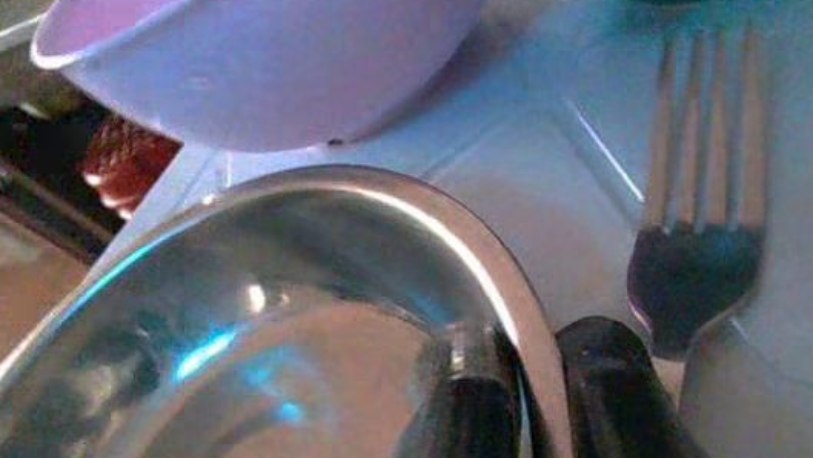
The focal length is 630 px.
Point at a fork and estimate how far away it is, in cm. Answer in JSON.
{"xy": [696, 258], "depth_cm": 11.0}
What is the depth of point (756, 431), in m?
0.094
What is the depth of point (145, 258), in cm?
15.7
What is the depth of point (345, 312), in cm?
15.1
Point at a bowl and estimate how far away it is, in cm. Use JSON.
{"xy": [231, 51], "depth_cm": 13.6}
